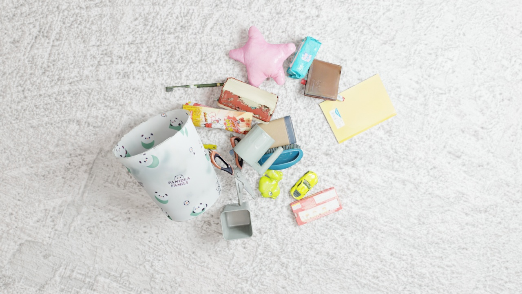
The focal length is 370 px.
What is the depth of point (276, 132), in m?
1.155
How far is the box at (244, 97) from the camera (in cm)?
111.6
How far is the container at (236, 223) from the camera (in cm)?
115.5
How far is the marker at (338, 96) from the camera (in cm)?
115.8
